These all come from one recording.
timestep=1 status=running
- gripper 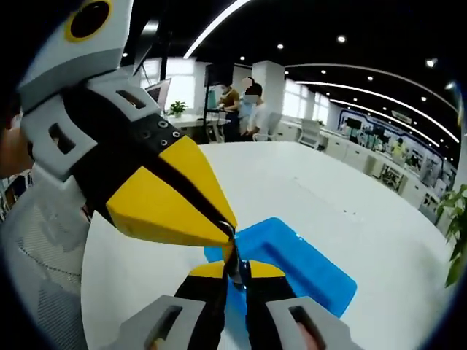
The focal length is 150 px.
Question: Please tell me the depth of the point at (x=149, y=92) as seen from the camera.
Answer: The point at (x=149, y=92) sits about 2.2 ft away.

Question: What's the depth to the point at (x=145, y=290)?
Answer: 0.5 ft, roughly.

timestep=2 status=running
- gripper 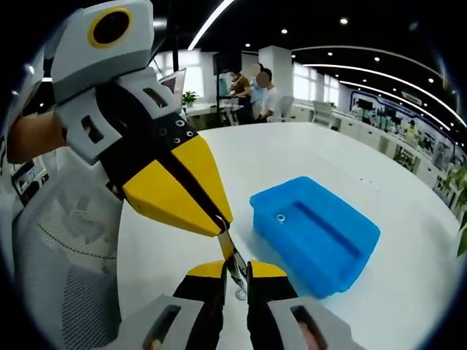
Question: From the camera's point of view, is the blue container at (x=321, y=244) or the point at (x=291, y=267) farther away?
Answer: I think the blue container at (x=321, y=244).

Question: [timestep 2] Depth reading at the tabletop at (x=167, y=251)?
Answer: Somewhere near 0.6 ft.

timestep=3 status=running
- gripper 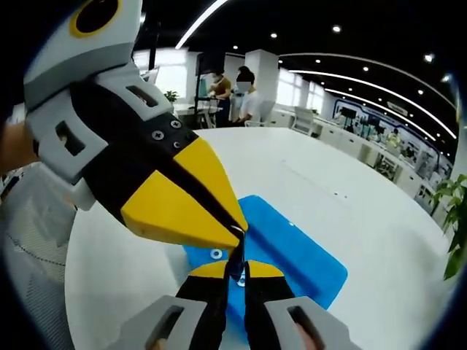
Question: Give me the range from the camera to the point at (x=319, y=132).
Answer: Looks like 7.6 ft.

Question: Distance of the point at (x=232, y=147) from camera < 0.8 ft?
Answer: no

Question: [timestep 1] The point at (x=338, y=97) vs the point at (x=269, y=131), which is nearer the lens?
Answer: Looks like the point at (x=269, y=131).

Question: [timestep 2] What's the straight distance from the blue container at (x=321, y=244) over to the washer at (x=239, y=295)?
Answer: It's about 0.5 ft.

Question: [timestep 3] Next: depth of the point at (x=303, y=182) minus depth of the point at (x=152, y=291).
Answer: That's about 0.8 ft.

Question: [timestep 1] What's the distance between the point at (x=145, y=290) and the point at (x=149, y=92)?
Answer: I get 3.1 ft.

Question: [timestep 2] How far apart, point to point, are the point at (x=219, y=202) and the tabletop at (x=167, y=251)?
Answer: Roughly 0.6 ft.

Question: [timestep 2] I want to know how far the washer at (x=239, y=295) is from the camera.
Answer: Somewhere near 0.5 ft.

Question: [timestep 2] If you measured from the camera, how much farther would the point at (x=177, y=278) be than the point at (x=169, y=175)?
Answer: Just about 0.3 ft.

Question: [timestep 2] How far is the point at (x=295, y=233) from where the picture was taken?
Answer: The camera is 0.7 ft from the point at (x=295, y=233).

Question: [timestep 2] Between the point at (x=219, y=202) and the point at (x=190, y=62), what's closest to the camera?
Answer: The point at (x=219, y=202) is nearer the lens.

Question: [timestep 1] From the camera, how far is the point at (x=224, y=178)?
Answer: 1.5 ft.

